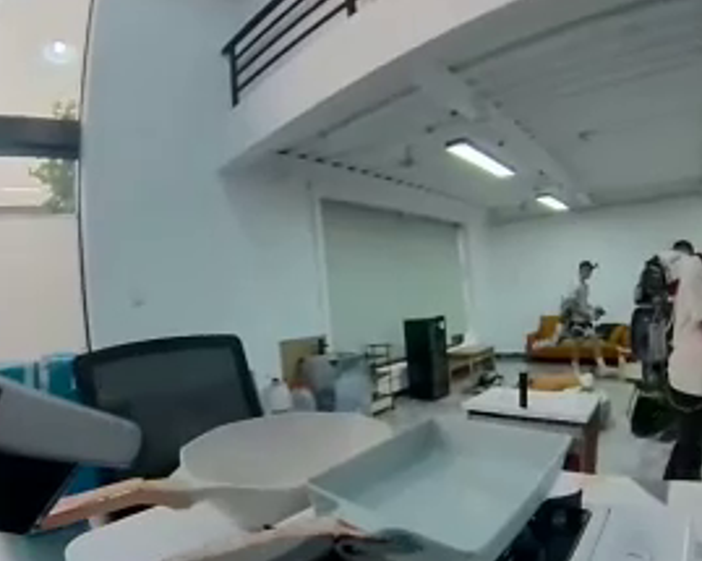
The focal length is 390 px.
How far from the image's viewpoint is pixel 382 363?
4891mm

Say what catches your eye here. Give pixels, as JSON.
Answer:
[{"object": "pan", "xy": [473, 465]}]

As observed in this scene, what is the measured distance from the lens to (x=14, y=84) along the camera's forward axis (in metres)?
2.54

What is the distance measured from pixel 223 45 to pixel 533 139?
11.213ft

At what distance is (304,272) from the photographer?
4.25 metres

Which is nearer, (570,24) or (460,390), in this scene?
(570,24)

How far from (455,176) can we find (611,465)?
4013 mm

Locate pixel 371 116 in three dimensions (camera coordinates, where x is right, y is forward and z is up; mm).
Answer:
(195, 3483, 1504)

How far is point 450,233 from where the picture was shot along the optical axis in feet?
21.07

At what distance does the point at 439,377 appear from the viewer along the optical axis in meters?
4.96

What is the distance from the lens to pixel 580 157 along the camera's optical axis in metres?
4.41

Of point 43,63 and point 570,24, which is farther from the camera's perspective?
point 43,63

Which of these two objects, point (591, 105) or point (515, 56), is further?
point (591, 105)

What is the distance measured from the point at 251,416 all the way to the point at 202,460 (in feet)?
1.90

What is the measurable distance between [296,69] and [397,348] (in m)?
3.71

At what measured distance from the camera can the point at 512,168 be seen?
4.11m

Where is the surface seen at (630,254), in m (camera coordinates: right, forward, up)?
(4.357, 5.444, 0.511)

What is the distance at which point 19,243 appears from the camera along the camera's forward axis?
256.0 centimetres
